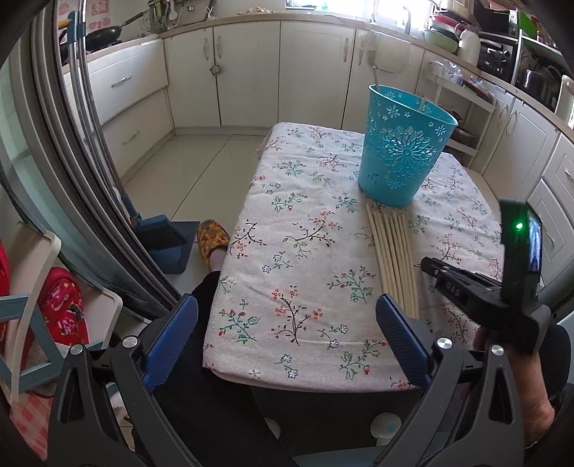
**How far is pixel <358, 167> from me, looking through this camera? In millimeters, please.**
374 mm

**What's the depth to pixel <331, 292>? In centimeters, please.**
21.7 cm

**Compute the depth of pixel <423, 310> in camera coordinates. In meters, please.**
0.202 m

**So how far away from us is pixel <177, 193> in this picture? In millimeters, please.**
954 mm

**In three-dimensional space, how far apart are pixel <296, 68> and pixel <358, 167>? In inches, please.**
36.1 in

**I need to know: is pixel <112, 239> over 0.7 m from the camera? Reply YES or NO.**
NO

